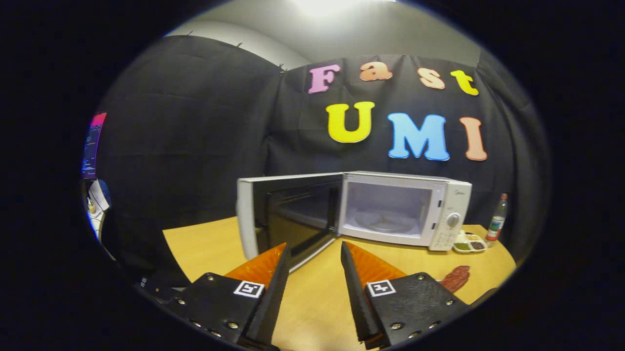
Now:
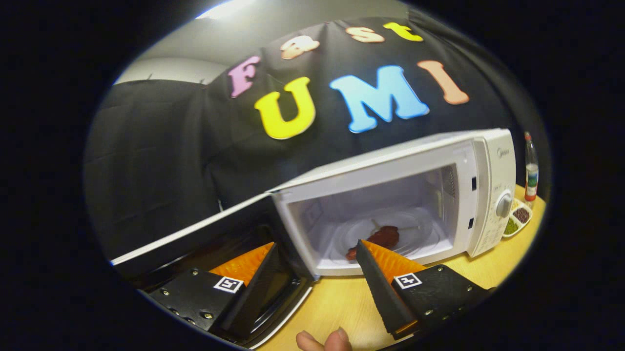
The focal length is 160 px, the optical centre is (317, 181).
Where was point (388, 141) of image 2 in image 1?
[410, 171]
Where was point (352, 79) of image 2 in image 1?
[405, 117]
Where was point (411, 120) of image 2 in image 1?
[432, 162]
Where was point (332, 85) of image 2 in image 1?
[389, 116]
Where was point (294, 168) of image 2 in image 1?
[338, 165]
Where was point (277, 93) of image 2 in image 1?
[347, 106]
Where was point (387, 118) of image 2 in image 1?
[417, 154]
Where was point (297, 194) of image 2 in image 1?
[355, 179]
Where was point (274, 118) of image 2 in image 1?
[338, 124]
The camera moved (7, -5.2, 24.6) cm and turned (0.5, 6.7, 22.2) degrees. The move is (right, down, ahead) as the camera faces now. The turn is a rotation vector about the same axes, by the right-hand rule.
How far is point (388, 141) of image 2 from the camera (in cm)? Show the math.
In image 1: (410, 171)
Lens distortion: too large to triangulate
Depth ≈ 54.8 cm
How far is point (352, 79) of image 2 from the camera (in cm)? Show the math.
In image 1: (405, 117)
Lens distortion: too large to triangulate
Depth ≈ 54.3 cm
